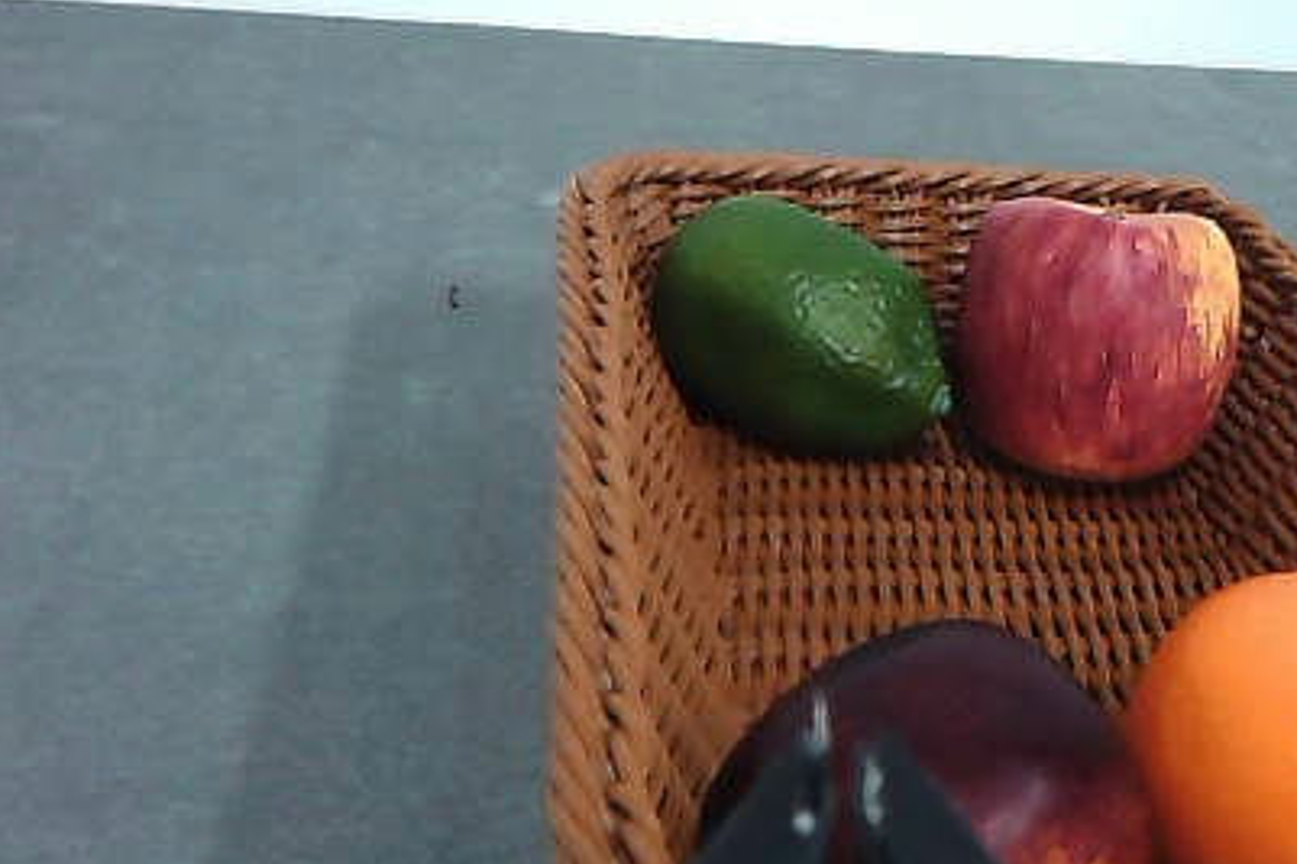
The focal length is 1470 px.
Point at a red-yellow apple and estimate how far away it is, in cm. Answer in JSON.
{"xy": [1098, 318], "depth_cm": 34.0}
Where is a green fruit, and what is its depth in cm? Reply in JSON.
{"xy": [797, 331], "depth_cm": 34.9}
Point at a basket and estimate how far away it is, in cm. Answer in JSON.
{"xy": [726, 561], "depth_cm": 33.6}
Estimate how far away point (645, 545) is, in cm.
25.9
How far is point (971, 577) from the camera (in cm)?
34.1
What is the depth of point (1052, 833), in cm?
20.3
